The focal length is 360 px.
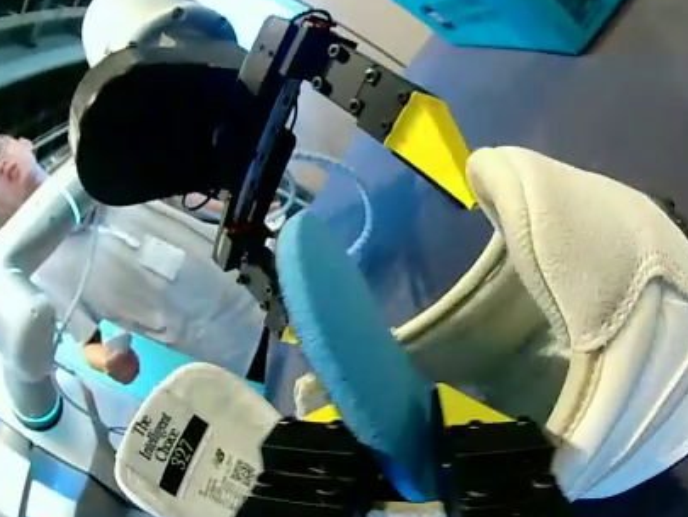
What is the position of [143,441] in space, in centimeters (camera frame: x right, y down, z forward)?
(-8.0, 6.8, 10.8)

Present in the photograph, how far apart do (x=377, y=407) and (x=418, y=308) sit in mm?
211

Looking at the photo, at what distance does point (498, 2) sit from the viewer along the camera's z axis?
23.8 centimetres

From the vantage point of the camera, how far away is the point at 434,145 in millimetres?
100

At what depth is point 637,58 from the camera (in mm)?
156

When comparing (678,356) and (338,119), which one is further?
(338,119)

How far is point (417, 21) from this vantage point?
156.3cm

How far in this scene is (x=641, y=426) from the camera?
0.059 m

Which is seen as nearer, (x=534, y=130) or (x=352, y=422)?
(x=352, y=422)

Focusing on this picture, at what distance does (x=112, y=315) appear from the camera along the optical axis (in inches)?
29.49

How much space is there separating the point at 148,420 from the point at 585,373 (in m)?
0.142

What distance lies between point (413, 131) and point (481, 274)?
5.1cm

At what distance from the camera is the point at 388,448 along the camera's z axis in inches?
3.05

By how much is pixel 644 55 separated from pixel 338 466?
0.290 metres

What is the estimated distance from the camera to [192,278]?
2.755 ft

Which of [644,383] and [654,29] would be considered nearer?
[644,383]

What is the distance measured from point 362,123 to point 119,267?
2.819 ft

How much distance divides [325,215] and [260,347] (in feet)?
1.159

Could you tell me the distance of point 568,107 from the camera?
0.211 meters

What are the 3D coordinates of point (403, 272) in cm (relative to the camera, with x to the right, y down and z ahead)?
(5.6, 1.4, 33.7)

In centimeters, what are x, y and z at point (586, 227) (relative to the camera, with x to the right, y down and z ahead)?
(4.6, -0.6, 5.7)

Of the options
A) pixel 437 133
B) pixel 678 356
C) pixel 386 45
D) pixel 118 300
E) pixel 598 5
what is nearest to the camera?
pixel 678 356

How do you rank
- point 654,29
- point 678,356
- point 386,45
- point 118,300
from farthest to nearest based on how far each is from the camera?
point 386,45 > point 118,300 > point 654,29 > point 678,356
